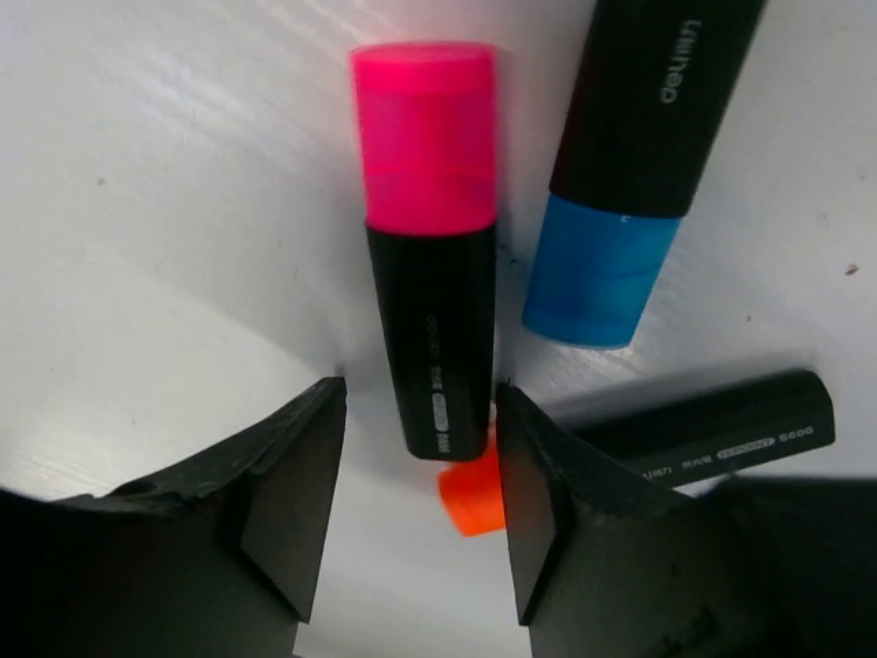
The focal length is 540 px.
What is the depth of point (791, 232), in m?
0.12
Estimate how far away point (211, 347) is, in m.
0.15
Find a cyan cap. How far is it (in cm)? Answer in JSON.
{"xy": [598, 263], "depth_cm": 10.8}
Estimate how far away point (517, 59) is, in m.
0.10
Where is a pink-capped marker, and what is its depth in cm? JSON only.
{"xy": [425, 95], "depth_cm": 9.2}
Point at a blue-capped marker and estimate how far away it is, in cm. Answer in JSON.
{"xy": [662, 61], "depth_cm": 8.6}
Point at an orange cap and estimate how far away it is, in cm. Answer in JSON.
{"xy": [470, 490], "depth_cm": 15.6}
